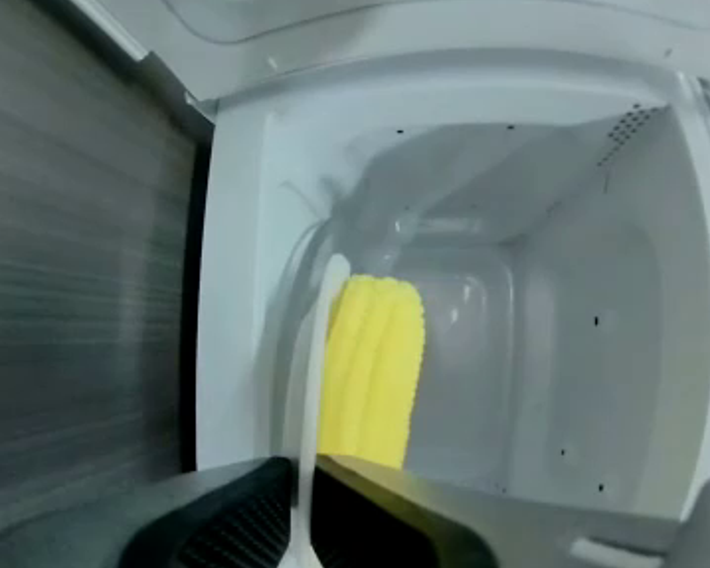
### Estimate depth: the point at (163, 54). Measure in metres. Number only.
0.083

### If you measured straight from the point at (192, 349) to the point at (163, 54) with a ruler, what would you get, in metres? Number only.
0.126

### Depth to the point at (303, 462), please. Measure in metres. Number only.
0.092

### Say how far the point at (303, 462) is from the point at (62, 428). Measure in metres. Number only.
0.083

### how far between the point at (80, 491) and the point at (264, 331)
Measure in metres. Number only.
0.090

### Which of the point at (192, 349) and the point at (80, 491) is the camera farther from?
point at (192, 349)

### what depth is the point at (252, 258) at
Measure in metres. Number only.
0.108

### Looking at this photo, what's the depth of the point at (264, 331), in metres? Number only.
0.109

